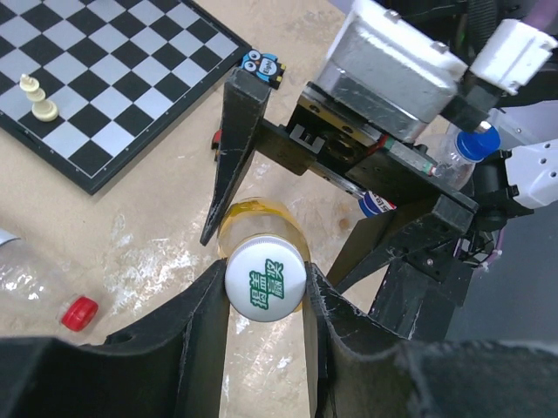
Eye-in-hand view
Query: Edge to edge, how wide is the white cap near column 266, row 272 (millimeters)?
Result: 29 mm
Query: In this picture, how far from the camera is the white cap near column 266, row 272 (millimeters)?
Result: 121 mm
